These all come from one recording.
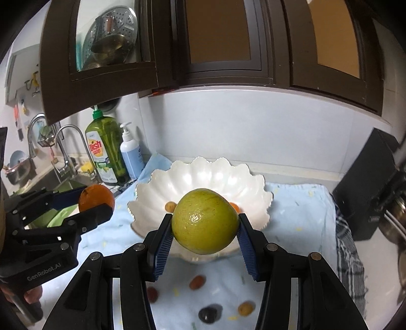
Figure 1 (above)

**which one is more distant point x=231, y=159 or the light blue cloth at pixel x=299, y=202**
point x=231, y=159

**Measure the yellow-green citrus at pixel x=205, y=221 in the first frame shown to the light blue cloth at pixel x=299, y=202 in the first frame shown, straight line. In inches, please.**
12.7 inches

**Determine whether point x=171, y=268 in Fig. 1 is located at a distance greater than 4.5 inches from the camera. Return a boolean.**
true

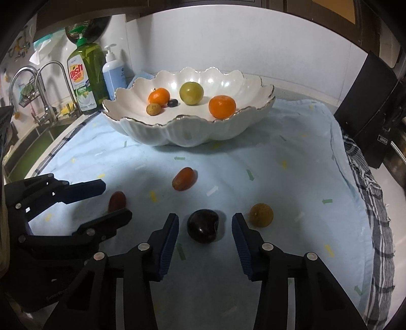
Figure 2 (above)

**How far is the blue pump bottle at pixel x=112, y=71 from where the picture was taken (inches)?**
11.5 inches

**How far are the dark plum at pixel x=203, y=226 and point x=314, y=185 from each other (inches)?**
5.7 inches

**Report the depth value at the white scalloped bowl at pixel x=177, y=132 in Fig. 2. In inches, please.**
5.8 inches

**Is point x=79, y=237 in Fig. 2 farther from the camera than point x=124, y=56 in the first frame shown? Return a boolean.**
false

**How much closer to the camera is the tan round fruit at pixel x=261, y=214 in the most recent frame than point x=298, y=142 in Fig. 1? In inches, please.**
8.1 inches

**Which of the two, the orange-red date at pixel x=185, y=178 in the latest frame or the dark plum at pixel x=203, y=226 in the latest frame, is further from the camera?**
the orange-red date

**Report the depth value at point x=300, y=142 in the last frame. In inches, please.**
8.6 inches

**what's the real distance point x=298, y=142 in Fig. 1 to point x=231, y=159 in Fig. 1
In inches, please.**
7.5 inches

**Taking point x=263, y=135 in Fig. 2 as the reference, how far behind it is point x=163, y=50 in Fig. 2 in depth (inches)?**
2.9 inches

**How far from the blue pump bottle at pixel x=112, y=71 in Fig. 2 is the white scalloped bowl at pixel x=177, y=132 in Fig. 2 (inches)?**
13.8 inches

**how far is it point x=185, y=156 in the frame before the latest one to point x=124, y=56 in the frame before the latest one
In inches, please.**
14.0 inches

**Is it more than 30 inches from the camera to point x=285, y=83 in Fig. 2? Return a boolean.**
false

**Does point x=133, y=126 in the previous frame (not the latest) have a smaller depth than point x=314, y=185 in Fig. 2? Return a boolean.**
false

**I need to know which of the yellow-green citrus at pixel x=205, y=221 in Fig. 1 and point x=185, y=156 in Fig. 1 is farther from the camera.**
point x=185, y=156 in Fig. 1

